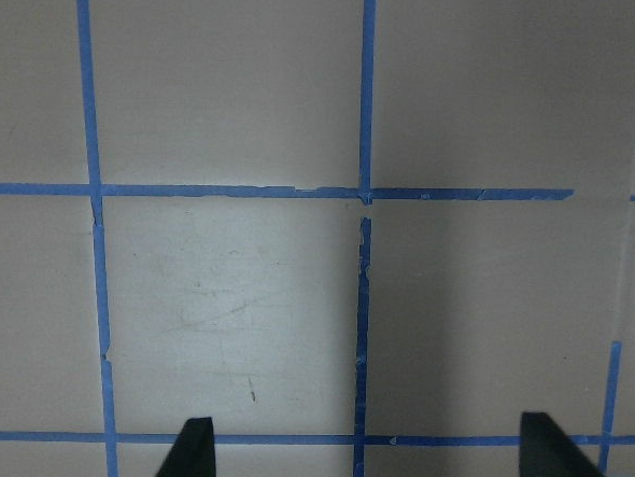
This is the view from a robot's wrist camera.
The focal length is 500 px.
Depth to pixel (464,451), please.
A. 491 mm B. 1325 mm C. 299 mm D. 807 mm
A
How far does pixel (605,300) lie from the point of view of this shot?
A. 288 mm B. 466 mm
B
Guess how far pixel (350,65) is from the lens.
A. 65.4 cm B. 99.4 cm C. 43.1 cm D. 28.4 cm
C
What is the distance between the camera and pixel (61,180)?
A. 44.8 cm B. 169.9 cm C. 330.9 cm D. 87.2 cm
A
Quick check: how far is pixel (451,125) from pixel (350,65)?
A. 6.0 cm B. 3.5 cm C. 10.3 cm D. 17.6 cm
C
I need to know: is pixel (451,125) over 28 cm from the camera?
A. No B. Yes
B
